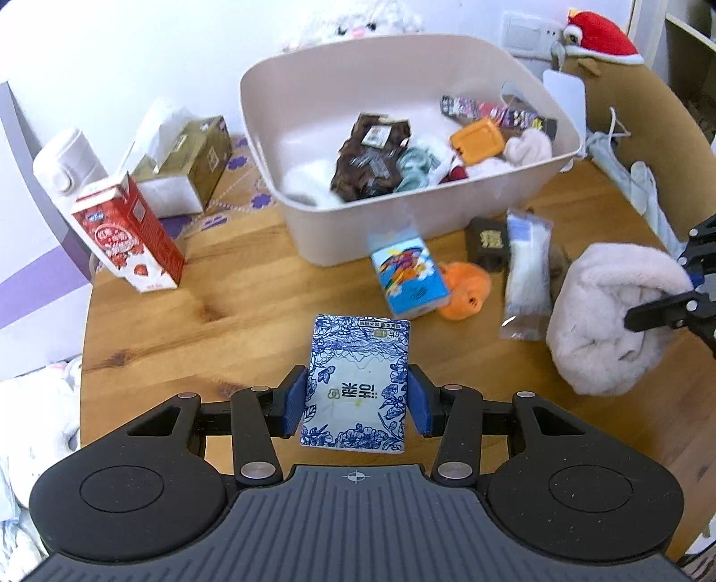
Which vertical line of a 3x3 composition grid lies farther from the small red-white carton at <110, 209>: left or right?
right

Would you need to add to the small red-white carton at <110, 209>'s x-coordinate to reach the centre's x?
yes

